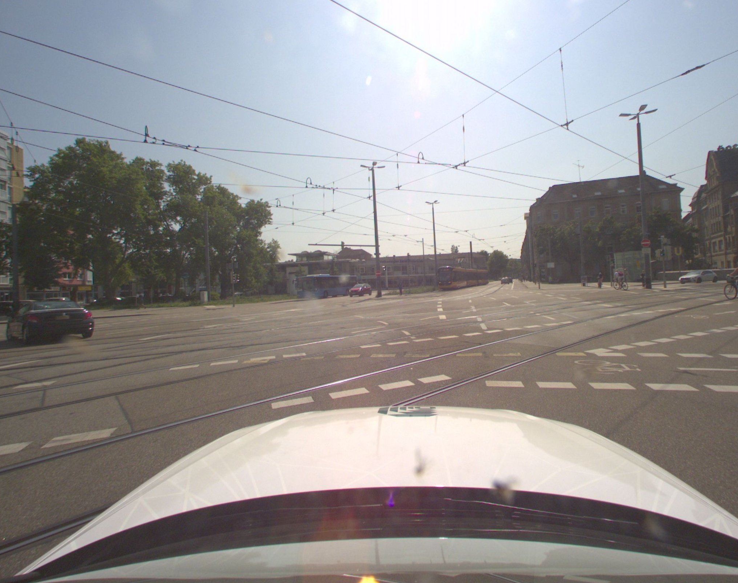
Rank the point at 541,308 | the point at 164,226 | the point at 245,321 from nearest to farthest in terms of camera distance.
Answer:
the point at 541,308
the point at 245,321
the point at 164,226

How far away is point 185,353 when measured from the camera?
29.3ft

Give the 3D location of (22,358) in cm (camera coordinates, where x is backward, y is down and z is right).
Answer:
(-992, 163, -865)

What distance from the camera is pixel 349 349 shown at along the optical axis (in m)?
7.95

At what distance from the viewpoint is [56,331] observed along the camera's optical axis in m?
12.6

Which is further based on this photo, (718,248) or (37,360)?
(718,248)

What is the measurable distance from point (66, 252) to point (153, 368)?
47.4 metres

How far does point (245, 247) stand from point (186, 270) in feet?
31.1

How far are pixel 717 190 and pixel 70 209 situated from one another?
367 feet

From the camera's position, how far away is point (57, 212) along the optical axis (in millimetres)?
41331

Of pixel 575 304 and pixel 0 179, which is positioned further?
pixel 0 179

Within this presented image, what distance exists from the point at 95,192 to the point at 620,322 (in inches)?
1843

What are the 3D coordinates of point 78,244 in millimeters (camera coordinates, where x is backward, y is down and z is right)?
(-46065, -5771, -34687)

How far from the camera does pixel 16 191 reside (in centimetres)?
5299

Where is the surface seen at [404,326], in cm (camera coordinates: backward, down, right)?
(-1140, 110, 120)

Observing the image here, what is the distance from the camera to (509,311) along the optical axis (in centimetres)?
1457

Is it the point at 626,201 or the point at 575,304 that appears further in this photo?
the point at 626,201

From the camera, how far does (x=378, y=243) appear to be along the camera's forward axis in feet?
121

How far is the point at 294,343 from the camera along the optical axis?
30.9 feet

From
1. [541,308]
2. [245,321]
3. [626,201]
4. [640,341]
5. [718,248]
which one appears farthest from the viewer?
[718,248]

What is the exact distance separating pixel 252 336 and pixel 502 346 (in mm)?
7705

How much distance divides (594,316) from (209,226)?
166 feet

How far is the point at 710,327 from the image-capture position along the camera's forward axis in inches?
319
